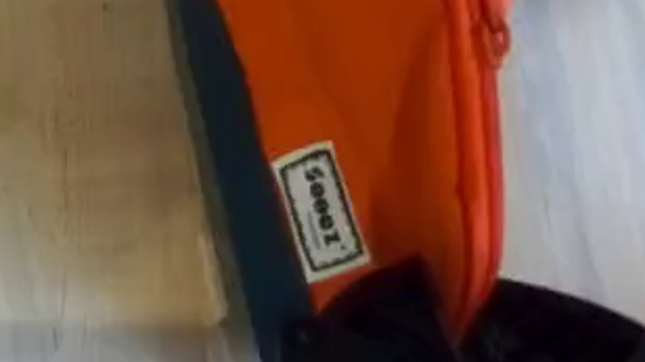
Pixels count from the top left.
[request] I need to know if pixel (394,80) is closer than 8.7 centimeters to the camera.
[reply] no
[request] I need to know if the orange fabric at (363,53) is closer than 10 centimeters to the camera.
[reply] no
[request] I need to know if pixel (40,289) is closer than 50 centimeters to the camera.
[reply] yes
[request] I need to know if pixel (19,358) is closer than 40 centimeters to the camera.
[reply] yes
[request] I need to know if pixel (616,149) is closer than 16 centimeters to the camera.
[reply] no
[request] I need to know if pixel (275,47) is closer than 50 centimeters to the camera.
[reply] yes
